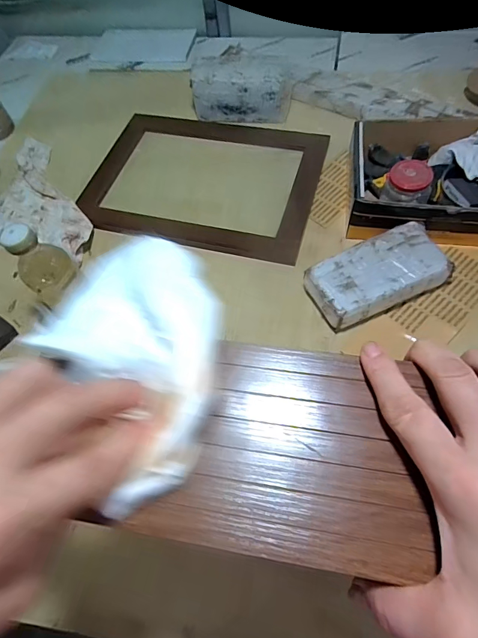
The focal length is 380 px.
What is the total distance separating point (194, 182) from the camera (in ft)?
2.608

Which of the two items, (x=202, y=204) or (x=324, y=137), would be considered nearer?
(x=202, y=204)

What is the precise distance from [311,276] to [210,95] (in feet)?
1.712

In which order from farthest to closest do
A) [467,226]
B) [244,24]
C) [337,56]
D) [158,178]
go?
[244,24] > [337,56] > [158,178] > [467,226]

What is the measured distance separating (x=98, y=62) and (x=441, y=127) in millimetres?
958

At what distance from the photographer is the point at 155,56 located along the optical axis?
3.715 feet

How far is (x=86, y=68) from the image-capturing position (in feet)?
3.594

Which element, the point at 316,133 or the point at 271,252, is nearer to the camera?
the point at 271,252

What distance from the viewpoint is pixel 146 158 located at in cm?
84.7

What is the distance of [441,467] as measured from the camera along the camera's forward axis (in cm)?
15.8

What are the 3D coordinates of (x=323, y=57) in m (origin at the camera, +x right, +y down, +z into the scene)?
(0.227, -0.702, 1.026)

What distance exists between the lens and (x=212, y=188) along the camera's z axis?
0.782m

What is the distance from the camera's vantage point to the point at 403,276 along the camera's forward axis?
23.08 inches

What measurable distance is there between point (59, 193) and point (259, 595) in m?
0.818

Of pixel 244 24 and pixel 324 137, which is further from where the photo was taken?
pixel 244 24

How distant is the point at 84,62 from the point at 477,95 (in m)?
1.042

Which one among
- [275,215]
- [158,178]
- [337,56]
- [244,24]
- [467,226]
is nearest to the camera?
[467,226]

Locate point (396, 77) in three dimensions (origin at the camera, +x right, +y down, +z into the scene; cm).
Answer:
(38.7, -59.3, 93.5)

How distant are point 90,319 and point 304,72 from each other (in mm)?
933

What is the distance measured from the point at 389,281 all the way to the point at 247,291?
0.233 meters

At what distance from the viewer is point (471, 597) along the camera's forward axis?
0.460ft

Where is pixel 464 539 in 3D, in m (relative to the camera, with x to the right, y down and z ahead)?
(0.088, 0.086, 0.149)

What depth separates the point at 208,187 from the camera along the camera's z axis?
785 mm
